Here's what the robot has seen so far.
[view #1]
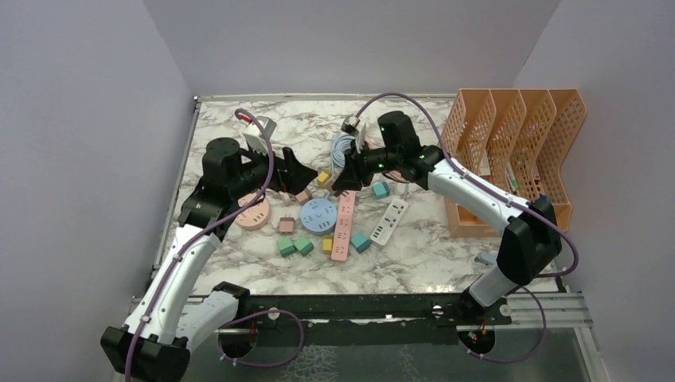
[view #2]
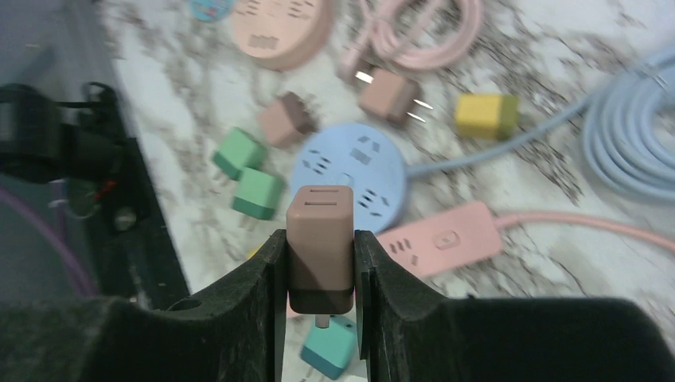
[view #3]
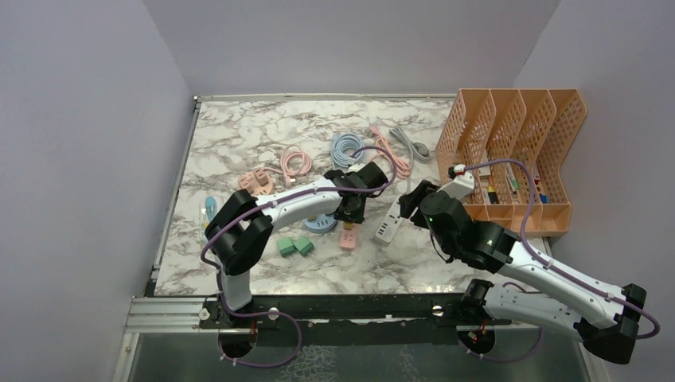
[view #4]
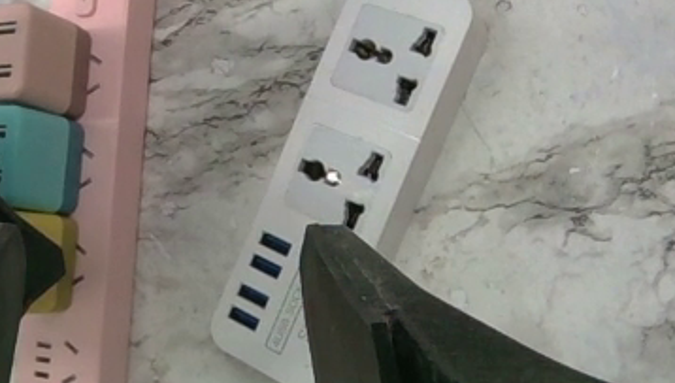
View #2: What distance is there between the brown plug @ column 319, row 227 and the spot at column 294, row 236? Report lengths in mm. 10 mm
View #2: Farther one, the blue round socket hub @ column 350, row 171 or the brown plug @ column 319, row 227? the blue round socket hub
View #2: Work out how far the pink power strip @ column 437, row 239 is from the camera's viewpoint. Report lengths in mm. 275 mm
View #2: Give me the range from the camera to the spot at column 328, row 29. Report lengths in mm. 360 mm
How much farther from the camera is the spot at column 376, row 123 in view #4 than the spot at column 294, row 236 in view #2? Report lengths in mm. 180 mm
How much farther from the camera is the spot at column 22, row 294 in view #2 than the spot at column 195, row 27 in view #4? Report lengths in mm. 121 mm
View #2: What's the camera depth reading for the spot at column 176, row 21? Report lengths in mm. 445 mm
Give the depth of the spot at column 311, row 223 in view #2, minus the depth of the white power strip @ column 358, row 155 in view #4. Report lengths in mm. -182 mm
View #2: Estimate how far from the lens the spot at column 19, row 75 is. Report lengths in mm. 555 mm
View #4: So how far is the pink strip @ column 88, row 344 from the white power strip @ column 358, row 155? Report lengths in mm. 141 mm
